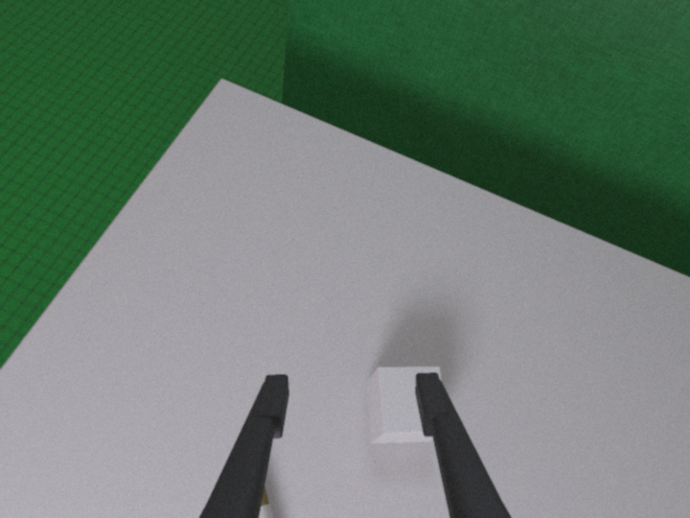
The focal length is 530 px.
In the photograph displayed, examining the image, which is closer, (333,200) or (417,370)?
(417,370)

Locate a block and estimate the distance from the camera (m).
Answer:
(395, 405), 0.351 m

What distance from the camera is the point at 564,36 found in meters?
0.545

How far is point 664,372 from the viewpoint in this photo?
44.3 cm

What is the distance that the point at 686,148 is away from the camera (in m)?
0.595

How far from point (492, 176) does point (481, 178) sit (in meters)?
0.017

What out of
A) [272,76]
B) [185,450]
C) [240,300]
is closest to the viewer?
[185,450]

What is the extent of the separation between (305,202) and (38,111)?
1.311 m

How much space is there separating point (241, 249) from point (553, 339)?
10.53 inches

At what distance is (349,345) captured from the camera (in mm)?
411

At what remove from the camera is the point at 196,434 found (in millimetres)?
365

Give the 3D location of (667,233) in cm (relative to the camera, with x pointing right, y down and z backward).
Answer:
(43.0, -3.4, -70.9)

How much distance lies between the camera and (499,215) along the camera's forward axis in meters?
0.491

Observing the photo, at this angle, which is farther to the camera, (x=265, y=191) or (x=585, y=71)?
(x=585, y=71)

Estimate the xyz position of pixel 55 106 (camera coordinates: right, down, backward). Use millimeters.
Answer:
(-796, -417, -1460)

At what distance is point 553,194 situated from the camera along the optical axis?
729 mm

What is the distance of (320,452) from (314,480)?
0.018 metres

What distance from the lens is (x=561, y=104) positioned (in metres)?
0.610
